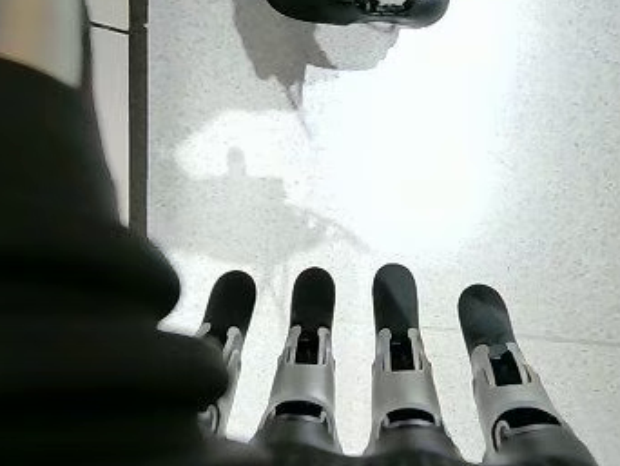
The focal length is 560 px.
the point at (365, 329) depth estimate	620 mm.
measured depth of the point at (463, 233)	589 mm.
the point at (370, 305) range from camera	614 mm.
the point at (575, 381) distance to camera	613 mm.
the point at (252, 412) z-depth	651 mm.
estimated 3D distance, the point at (604, 35) to the point at (365, 329)	382 mm.
depth reading for the point at (523, 294)	597 mm.
